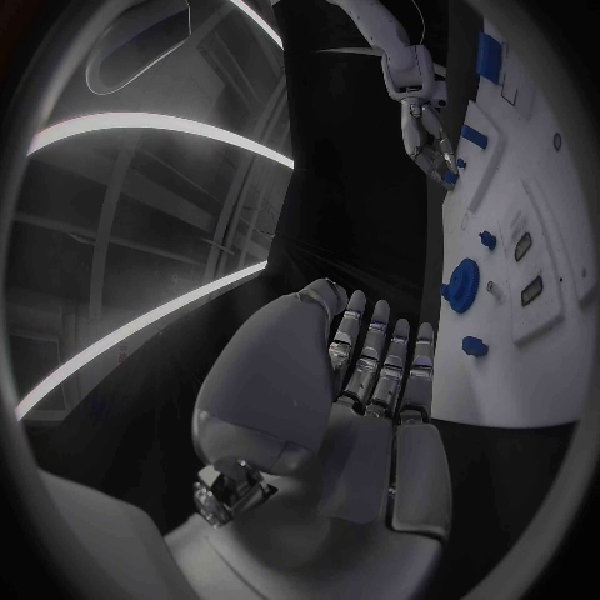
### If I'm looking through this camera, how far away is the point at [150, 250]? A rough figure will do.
I'd say 5 ft.

